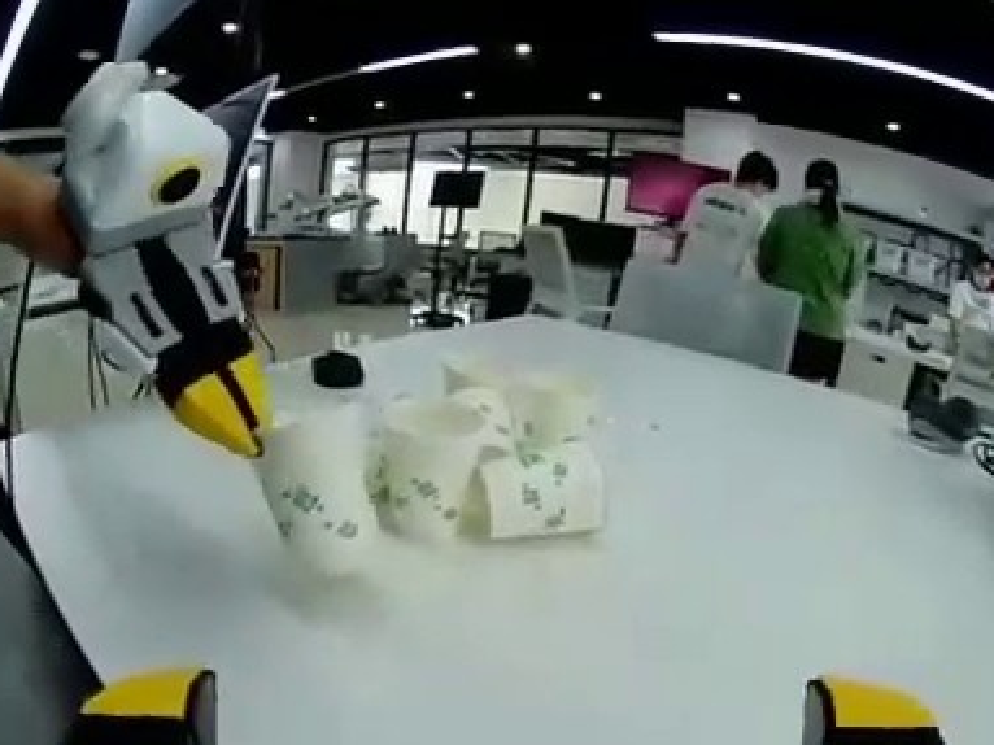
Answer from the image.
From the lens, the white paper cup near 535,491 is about 36.8 cm away.
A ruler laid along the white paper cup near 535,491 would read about 8.9 cm.
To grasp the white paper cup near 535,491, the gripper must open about 5.9 cm.
